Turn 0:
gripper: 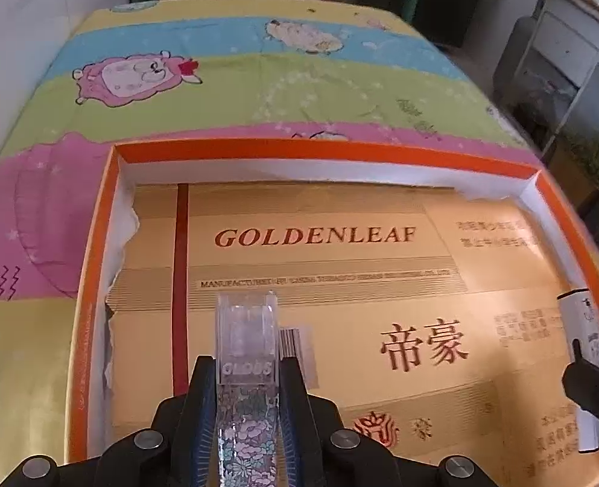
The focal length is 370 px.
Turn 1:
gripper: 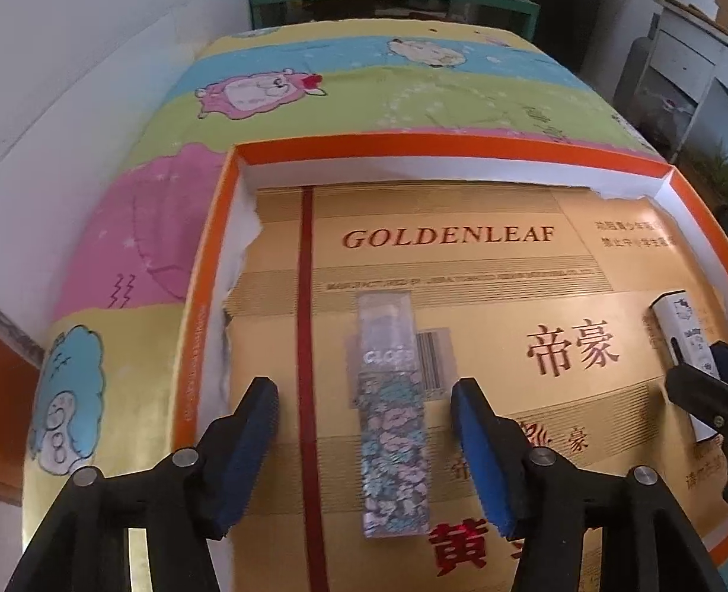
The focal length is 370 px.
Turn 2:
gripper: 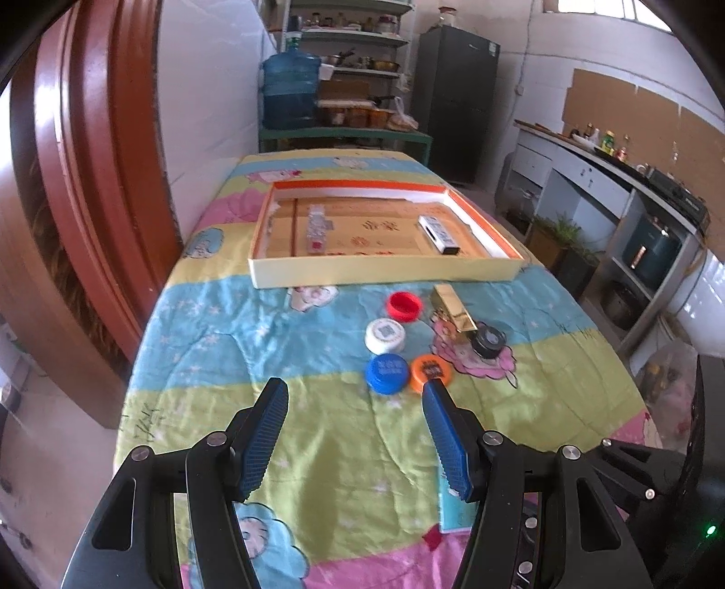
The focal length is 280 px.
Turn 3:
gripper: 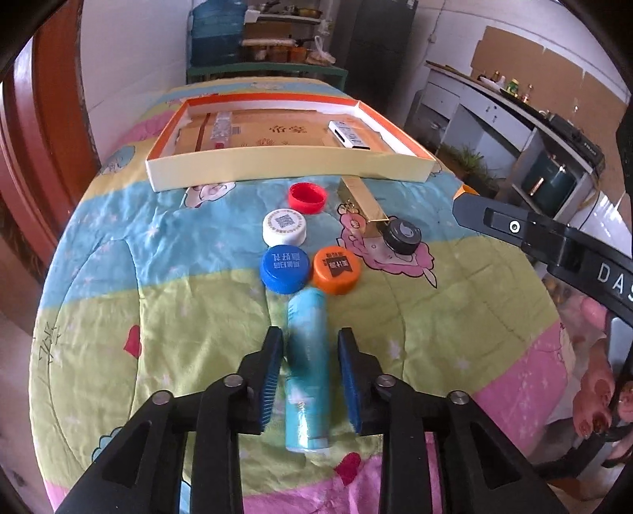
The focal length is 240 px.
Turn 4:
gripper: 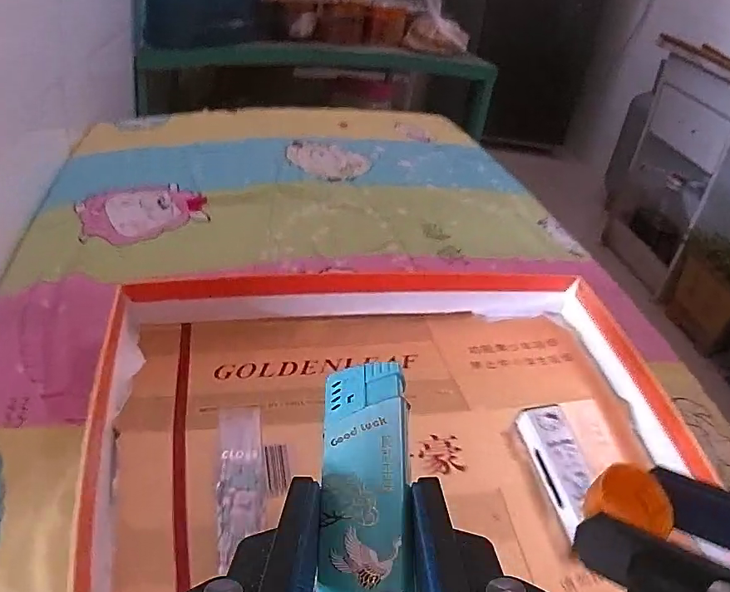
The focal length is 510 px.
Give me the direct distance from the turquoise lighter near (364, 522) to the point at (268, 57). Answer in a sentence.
A straight line from the turquoise lighter near (364, 522) to the point at (268, 57) would be 106.7 cm long.
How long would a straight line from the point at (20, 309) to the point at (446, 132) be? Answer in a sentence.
The point at (20, 309) and the point at (446, 132) sit about 54.8 cm from each other.
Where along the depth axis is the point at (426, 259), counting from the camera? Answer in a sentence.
The point at (426, 259) has a depth from the camera of 39.0 cm.
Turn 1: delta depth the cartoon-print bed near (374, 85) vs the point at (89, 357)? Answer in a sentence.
Depth-wise, the cartoon-print bed near (374, 85) exceeds the point at (89, 357) by 14.7 cm.
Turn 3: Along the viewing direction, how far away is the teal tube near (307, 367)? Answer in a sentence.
The distance between the lens and the teal tube near (307, 367) is 10.7 cm.
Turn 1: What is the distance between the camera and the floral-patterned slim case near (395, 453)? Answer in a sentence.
From the lens, the floral-patterned slim case near (395, 453) is about 9.9 cm away.
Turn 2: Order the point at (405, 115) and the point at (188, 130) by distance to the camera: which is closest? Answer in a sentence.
Comparing the point at (405, 115) and the point at (188, 130), the smaller distance from the camera belongs to the point at (188, 130).
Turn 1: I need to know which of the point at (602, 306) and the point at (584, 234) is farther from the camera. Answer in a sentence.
Of the pair the point at (602, 306) and the point at (584, 234), the one farther out is the point at (584, 234).
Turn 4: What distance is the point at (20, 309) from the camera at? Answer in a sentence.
As far as I can tell, the point at (20, 309) is 29.0 cm from the camera.
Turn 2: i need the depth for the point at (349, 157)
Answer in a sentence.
From where the picture was taken, the point at (349, 157) is about 66.7 cm away.
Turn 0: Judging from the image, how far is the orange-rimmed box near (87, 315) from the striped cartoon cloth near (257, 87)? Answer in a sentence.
The straight-line distance between the orange-rimmed box near (87, 315) and the striped cartoon cloth near (257, 87) is 23.7 cm.
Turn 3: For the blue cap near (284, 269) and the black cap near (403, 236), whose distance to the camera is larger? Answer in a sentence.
Between the blue cap near (284, 269) and the black cap near (403, 236), the one lying at greater depth is the black cap.
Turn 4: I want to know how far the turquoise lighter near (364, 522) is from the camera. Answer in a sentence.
The camera sees the turquoise lighter near (364, 522) at a depth of 11.1 cm.
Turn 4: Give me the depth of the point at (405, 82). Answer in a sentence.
From the lens, the point at (405, 82) is about 213.1 cm away.
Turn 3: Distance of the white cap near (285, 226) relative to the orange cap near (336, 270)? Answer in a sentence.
The vector from the orange cap near (336, 270) to the white cap near (285, 226) has a length of 4.6 cm.
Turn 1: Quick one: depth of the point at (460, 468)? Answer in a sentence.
The z-distance from the camera to the point at (460, 468) is 11.2 cm.
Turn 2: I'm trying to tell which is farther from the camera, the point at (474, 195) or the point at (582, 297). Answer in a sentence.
Of the point at (474, 195) and the point at (582, 297), the camera is farther from the point at (474, 195).
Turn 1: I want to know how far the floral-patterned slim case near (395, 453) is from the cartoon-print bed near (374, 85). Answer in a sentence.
Going straight from the floral-patterned slim case near (395, 453) to the cartoon-print bed near (374, 85) covers 29.2 cm.
